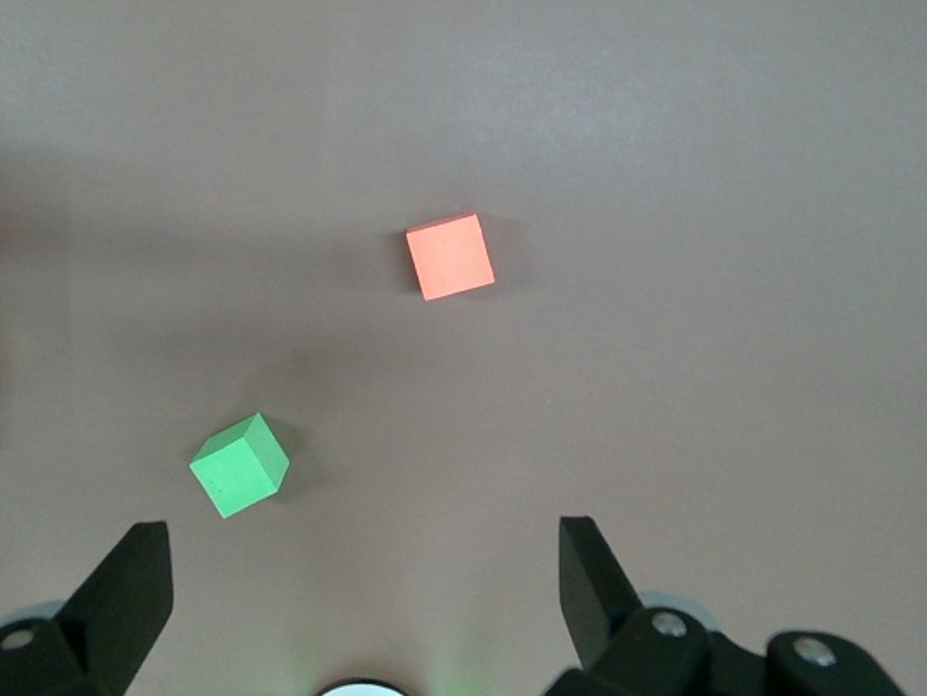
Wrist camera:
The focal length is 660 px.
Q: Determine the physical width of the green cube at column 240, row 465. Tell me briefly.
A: Probably around 7.7 centimetres.
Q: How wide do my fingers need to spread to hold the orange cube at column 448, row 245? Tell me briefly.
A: 6.0 centimetres or so.
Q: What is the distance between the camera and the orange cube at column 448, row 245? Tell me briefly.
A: Depth: 55.6 centimetres.
